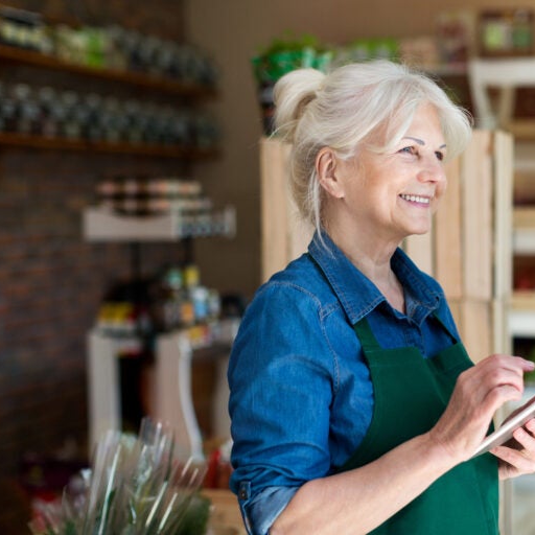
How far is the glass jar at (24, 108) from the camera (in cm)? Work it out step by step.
Opposite edges: (24, 83), (30, 134)
Physical span ≈ 25.5 cm
Span in pixels = sqrt((30 - 24)^2 + (134 - 83)^2) = 51 px
Focal length ≈ 920 px
Depth = focal length * physical span / span in pixels = 920 * 25.5 / 51 = 460.0 cm
